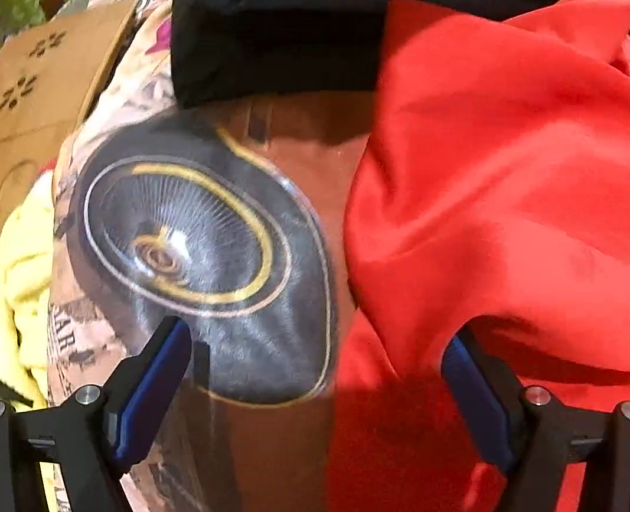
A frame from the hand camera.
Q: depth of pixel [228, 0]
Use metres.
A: 0.135
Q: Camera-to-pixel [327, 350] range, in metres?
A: 0.146
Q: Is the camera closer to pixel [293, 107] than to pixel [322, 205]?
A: no
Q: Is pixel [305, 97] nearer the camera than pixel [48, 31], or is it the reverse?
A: pixel [305, 97]
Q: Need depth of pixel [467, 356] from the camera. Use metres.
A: 0.091
